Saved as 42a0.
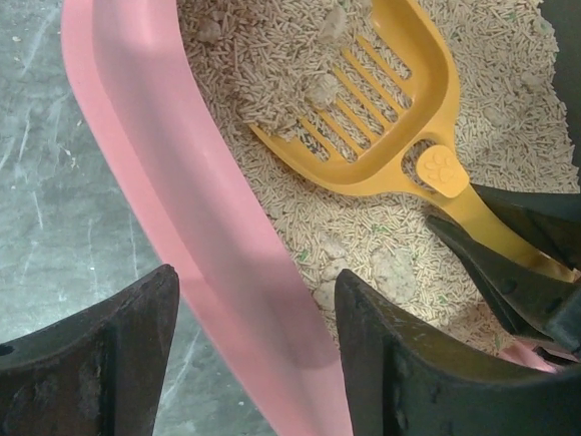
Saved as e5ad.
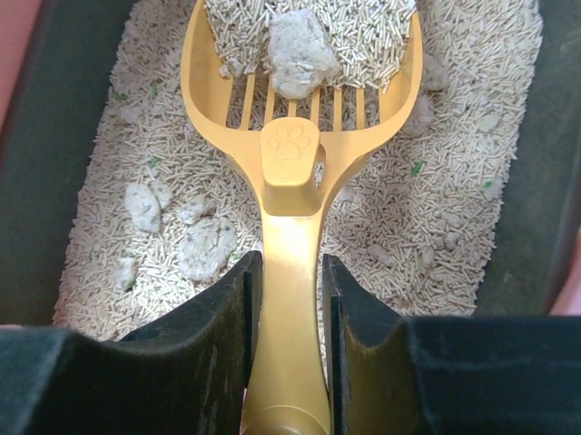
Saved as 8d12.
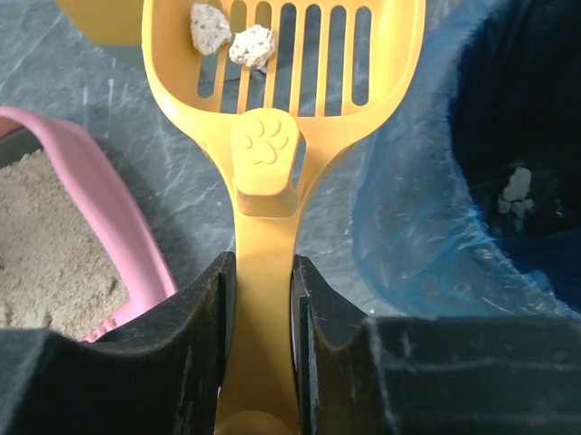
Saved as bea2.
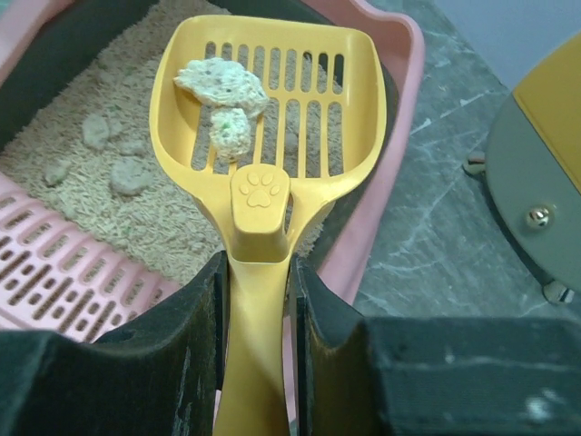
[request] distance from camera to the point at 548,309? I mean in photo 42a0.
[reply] Close to 6.7 in.
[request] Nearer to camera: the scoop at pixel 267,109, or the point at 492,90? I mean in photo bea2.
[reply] Should be the scoop at pixel 267,109.
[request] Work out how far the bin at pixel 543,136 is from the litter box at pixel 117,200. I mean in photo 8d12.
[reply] ~17.0 in
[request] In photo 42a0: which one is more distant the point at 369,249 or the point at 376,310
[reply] The point at 369,249 lies farther out.
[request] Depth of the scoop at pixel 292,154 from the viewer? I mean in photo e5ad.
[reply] It's about 5.0 in away.
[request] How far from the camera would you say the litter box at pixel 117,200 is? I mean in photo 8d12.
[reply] About 17.1 in.
